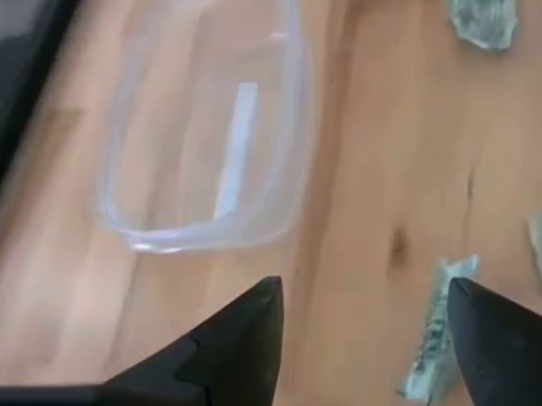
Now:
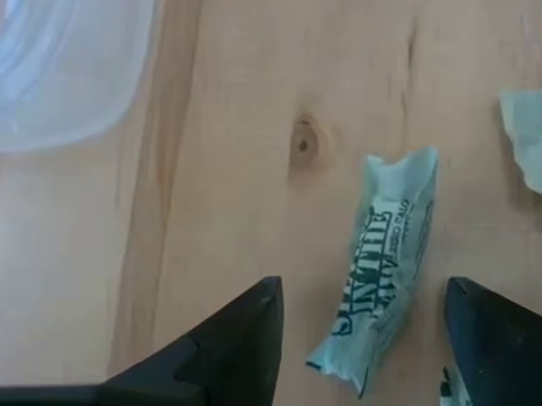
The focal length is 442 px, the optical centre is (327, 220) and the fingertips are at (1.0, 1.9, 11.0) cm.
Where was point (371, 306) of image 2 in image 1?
[437, 353]
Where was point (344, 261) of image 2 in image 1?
[420, 325]
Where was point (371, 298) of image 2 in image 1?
[437, 348]
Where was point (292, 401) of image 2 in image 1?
out of view
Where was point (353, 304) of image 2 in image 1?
[425, 352]
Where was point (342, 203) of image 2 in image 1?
[420, 289]
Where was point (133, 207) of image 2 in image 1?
[291, 287]
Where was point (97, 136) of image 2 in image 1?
[273, 240]
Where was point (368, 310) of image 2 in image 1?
[435, 355]
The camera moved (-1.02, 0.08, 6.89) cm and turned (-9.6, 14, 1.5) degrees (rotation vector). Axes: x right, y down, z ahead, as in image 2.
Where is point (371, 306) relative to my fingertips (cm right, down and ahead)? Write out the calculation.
Match in image 1: (437, 353)
Lens distortion: small
With the camera's turn undone = (437, 353) rotated by (9.6, -14, -1.5) degrees = (327, 271)
Shift in x = 327 - 371 = -44 px
Pixels from centre = 327 - 327 = 0 px
Depth = (focal length * move right - pixels from centre * move ahead) / shift = (442 * (-1.02) - 0 * 6.89) / (-44) = (-450.84 - 0) / (-44) = -450.84 / (-44) = 10.2 cm
Right of the camera = (x - centre x) * depth / focal length = (371 - 327) * 10.2 / 442 = 1.0 cm
Down from the camera = (y - centre y) * depth / focal length = (306 - 220) * 10.2 / 442 = 2.0 cm
Offset = (right, down, depth) - fingertips = (1.0, 2.0, 10.2) - (1.0, 1.9, 11.0) = (0.0, 0.1, -0.8) cm
Between the fingers? yes
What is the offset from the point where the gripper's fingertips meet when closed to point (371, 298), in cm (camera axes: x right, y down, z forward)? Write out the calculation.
Match in image 1: (437, 348)
Lens distortion: small
With the camera's turn undone = (437, 348) rotated by (9.6, -14, -1.5) degrees = (327, 267)
Shift in x = 327 - 371 = -44 px
Pixels from centre = 327 - 327 = 0 px
Depth = (focal length * move right - pixels from centre * move ahead) / shift = (442 * (-1.02) - 0 * 6.89) / (-44) = (-450.84 - 0) / (-44) = -450.84 / (-44) = 10.2 cm
Right of the camera = (x - centre x) * depth / focal length = (371 - 327) * 10.2 / 442 = 1.0 cm
Down from the camera = (y - centre y) * depth / focal length = (298 - 220) * 10.2 / 442 = 1.8 cm
Offset = (right, down, depth) - fingertips = (1.0, 1.8, 10.2) - (1.0, 1.9, 11.0) = (0.0, -0.1, -0.8) cm
Between the fingers? yes
